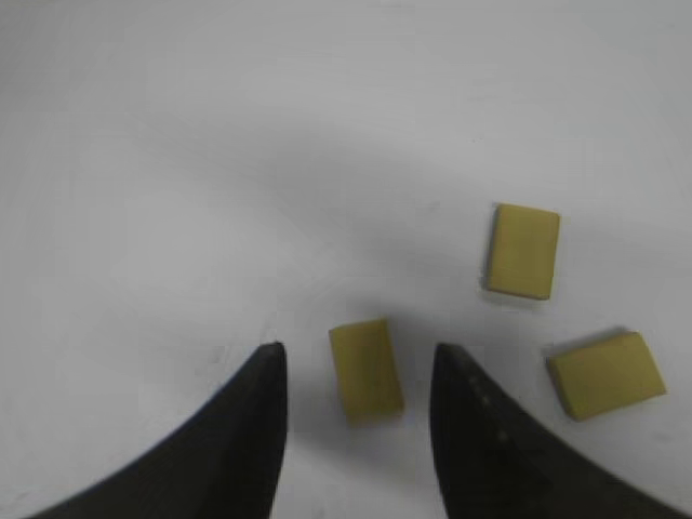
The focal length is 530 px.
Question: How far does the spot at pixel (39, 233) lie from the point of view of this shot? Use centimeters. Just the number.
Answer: 22.5

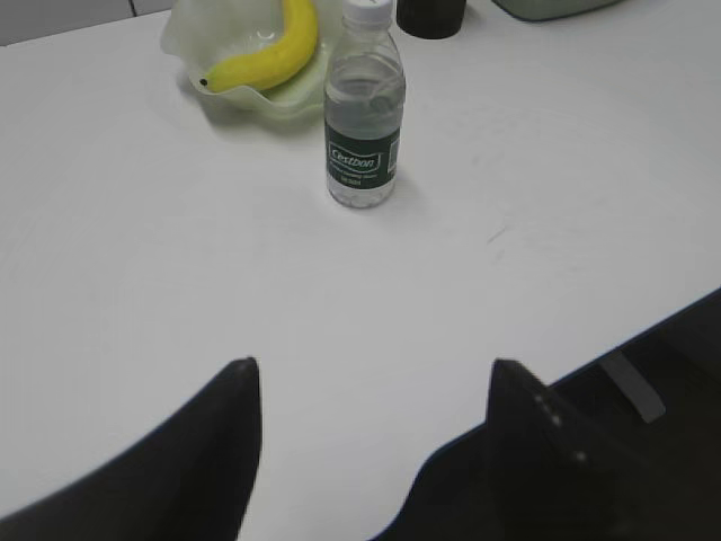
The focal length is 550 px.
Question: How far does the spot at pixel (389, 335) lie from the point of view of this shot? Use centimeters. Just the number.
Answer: 39.8

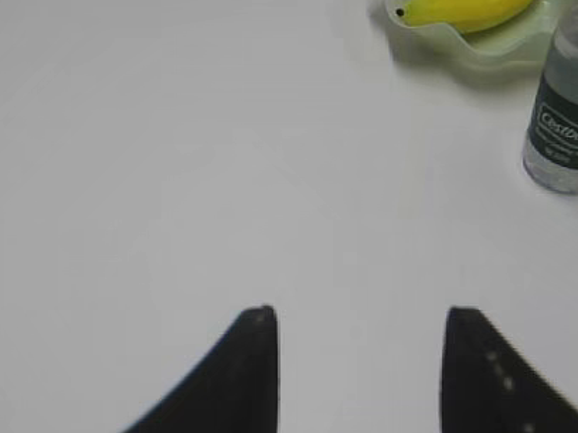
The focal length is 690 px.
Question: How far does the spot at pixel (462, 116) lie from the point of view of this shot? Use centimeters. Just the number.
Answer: 50.7

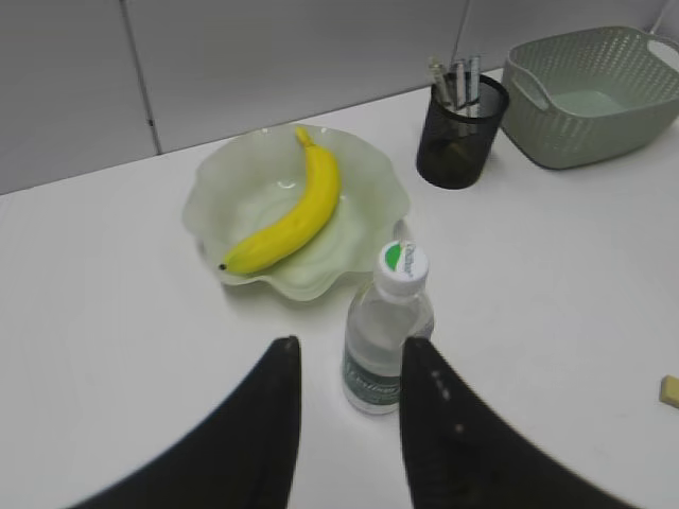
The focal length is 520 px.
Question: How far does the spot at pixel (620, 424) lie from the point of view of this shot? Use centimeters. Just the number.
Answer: 42.9

